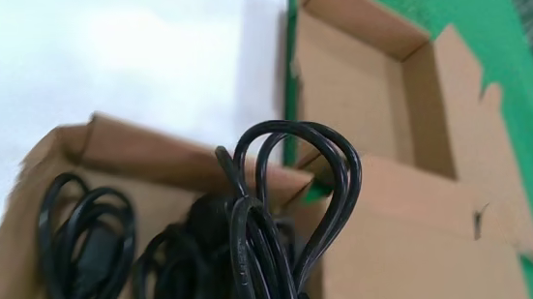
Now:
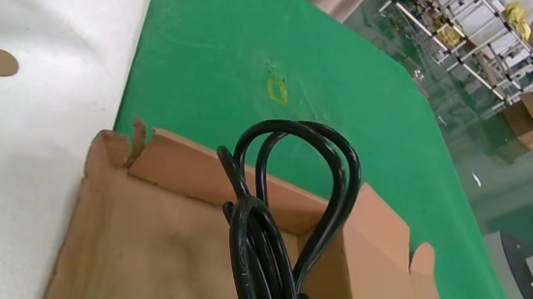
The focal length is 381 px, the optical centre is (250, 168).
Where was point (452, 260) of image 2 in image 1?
[517, 105]
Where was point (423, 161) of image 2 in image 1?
[497, 35]
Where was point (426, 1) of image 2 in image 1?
out of view
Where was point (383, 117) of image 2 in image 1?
[464, 0]
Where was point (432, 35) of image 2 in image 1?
out of view
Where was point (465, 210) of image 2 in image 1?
out of view
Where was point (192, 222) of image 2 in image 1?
[340, 41]
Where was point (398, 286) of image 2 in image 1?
[471, 100]
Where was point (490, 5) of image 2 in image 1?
out of view
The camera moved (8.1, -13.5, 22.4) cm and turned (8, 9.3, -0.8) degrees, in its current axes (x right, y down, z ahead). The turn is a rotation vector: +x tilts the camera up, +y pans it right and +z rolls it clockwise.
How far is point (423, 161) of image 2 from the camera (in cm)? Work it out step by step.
Match in image 1: (497, 35)
Lens distortion: small
With the camera's turn undone = (497, 35) rotated by (-8, -9.3, 0.8) degrees = (411, 103)
Parallax in y = 103 − 161 = -58 px
Pixels from centre = 103 − 168 = -65 px
Depth = (focal length × move down − pixels from centre × move ahead) / parallax = (381 × (-13.5) − (-65) × 22.4) / (-58) = (-5143.5 − (-1456)) / (-58) = -3687.5 / (-58) = 63.6 cm
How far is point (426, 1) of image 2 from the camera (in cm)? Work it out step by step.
Match in image 1: out of view, so can't triangulate
Estimated depth ≈ 400.4 cm
